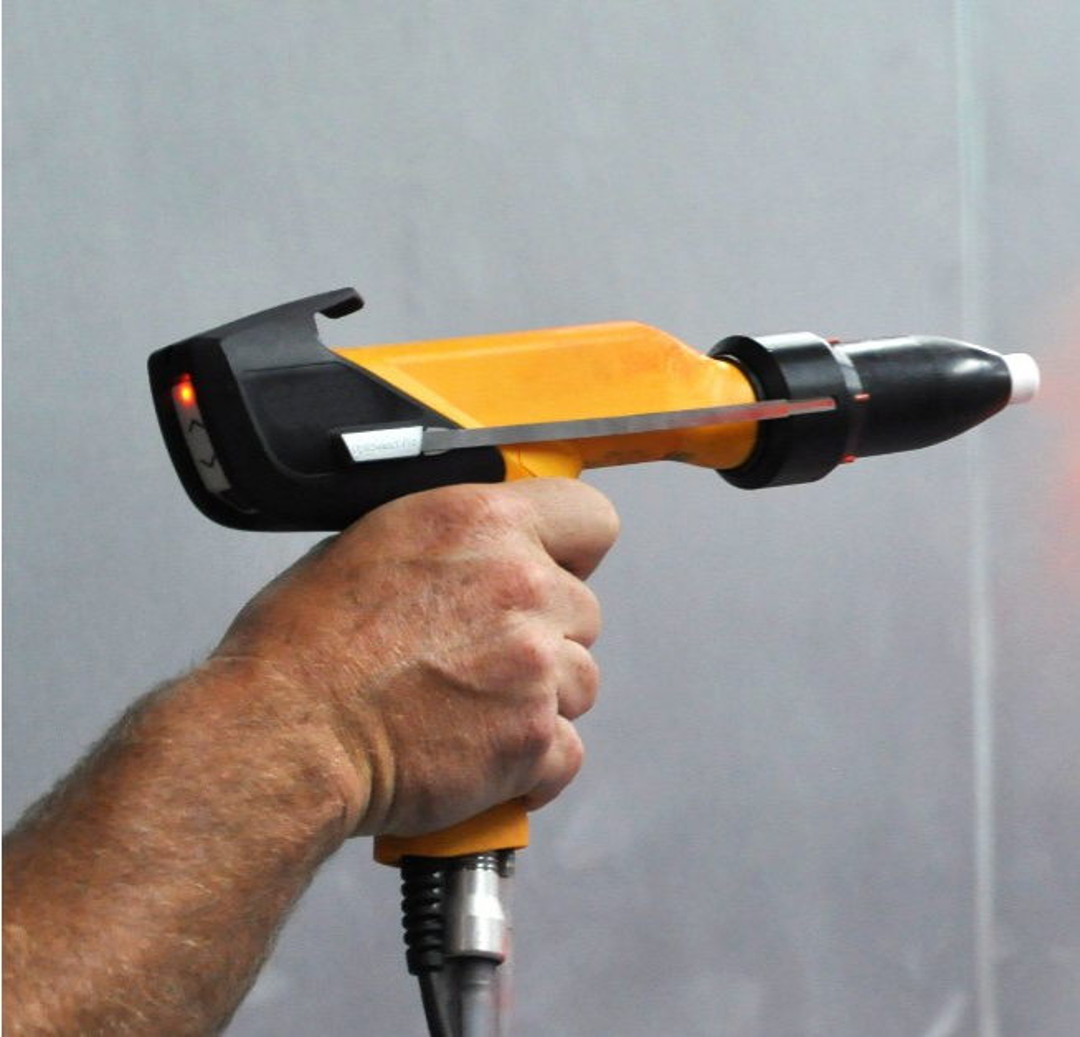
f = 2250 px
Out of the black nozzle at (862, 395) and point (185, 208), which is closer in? the black nozzle at (862, 395)
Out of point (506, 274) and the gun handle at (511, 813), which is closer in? the gun handle at (511, 813)
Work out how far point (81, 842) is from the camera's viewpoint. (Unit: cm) approximately 64.0 cm
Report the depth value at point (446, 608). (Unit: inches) approximately 26.8 in
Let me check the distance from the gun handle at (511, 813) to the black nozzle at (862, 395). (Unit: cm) approximately 18.0 cm
